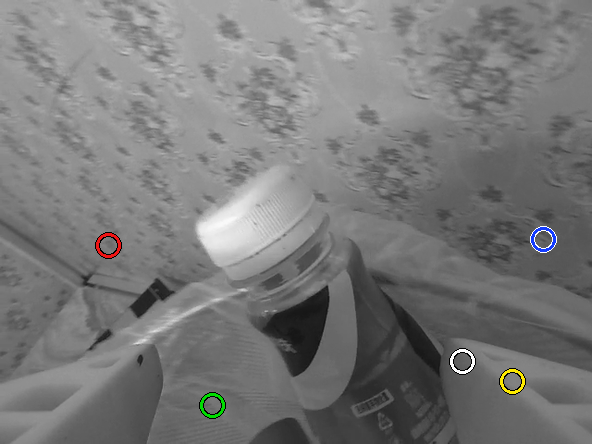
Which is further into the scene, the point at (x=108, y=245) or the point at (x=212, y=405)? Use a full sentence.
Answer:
Of the pair the point at (x=108, y=245) and the point at (x=212, y=405), the one farther out is the point at (x=108, y=245).
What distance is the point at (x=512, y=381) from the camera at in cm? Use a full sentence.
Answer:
Measured from the camera, the point at (x=512, y=381) is 6.7 cm away.
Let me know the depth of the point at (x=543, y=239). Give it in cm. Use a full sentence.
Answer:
Seen from the camera, the point at (x=543, y=239) lies at a depth of 22.4 cm.
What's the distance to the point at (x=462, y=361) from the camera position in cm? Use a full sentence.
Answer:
In camera coordinates, the point at (x=462, y=361) has a depth of 8.3 cm.
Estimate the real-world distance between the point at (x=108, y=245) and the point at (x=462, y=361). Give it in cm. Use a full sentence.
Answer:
The 3D distance between the point at (x=108, y=245) and the point at (x=462, y=361) comes to 58.6 cm.
